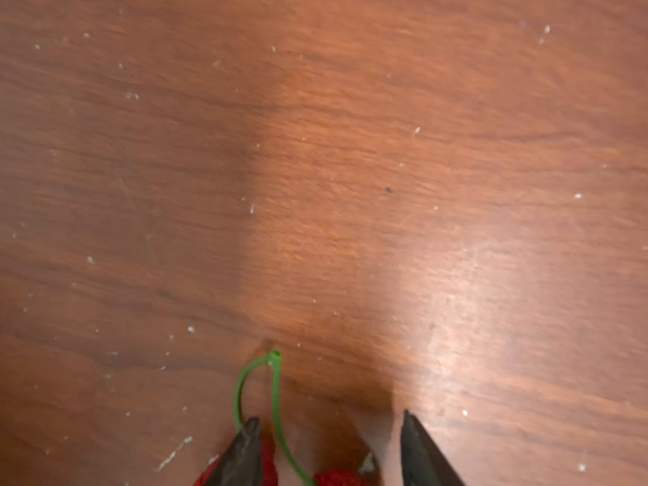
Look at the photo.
1. Which is further off, the point at <421, 468> or the point at <290, 395>?
A: the point at <290, 395>
B: the point at <421, 468>
A
2. how far away is the point at <640, 81> from the camera in this shot
A: 4.8 cm
B: 9.1 cm
B
3. What distance is the point at <9, 442> from the camera at?
A: 44.4 cm
B: 11.9 cm
C: 22.9 cm
B
4. What is the depth value of the point at <25, 243>?
A: 5.4 cm
B: 11.2 cm
B
5. Kindly provide the distance between the point at <526, 37> and the point at <421, 468>.
A: 11.7 cm
B: 7.7 cm
C: 5.1 cm
A
6. distance camera the point at <526, 37>
A: 20.1 cm
B: 9.3 cm
C: 4.3 cm
D: 43.2 cm
B
7. The point at <580, 173> — depth?
A: 6.7 cm
B: 9.4 cm
C: 13.2 cm
B
8. If I drew a straight line from the point at <290, 395> to the point at <9, 442>, how long would it be?
A: 5.5 cm
B: 11.2 cm
B
